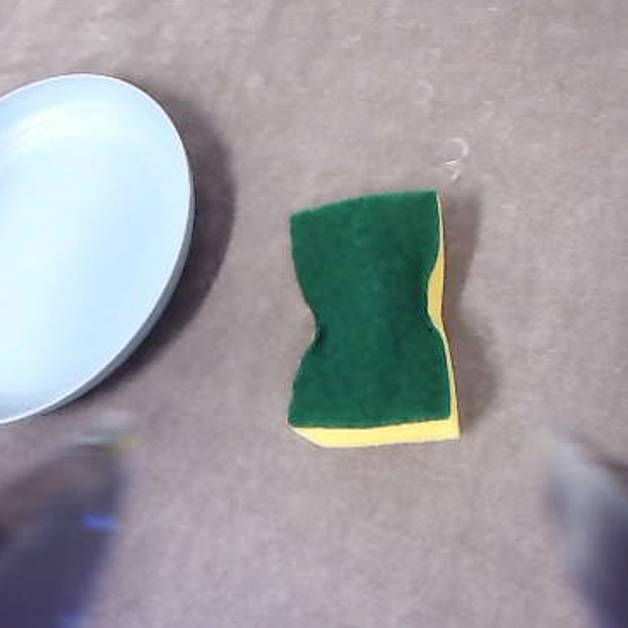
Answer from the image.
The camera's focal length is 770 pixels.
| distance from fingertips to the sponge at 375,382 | 17 centimeters |
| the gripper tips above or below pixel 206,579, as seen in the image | above |
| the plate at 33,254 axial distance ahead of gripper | 30 centimeters |
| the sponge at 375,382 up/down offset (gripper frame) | 7 centimeters down |
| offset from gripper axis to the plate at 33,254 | 17 centimeters to the left / 7 centimeters down |
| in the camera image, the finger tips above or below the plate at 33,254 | below |
